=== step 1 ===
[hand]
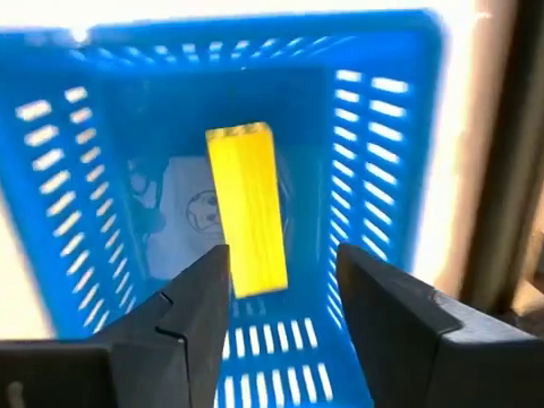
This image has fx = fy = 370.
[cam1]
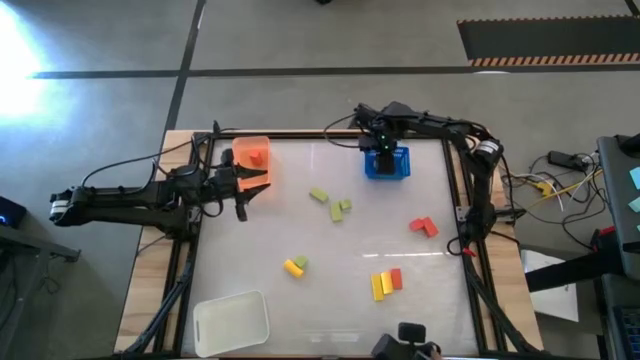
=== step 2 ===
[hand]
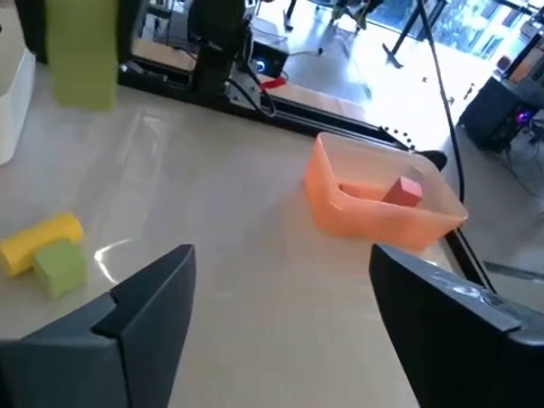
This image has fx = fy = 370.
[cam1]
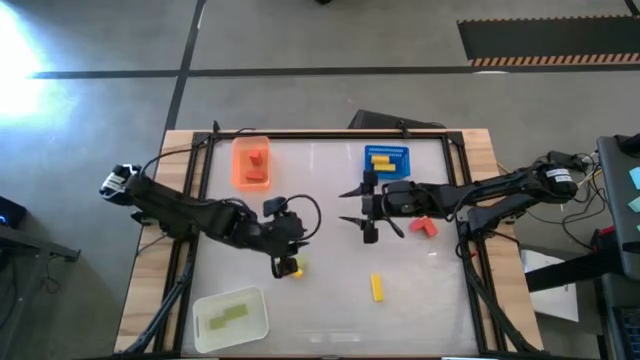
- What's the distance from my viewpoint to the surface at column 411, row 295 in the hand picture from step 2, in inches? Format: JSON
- {"result_in": 3.5}
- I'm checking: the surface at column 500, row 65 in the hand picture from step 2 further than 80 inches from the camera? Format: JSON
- {"result": true}
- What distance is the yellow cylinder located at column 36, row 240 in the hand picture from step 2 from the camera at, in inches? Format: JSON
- {"result_in": 10.9}
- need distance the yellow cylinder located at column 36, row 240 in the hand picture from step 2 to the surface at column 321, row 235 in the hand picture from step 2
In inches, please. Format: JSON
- {"result_in": 11.5}
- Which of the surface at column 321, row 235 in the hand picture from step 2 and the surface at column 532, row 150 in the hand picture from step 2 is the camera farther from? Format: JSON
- {"result": "surface at column 532, row 150 in the hand picture from step 2"}
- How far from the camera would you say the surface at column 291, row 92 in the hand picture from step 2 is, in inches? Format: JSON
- {"result_in": 26.4}
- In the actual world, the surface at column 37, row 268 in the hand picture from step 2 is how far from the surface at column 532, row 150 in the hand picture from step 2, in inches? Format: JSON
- {"result_in": 156.0}
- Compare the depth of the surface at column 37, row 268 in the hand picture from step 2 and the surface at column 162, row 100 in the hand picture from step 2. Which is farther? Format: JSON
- {"result": "surface at column 162, row 100 in the hand picture from step 2"}
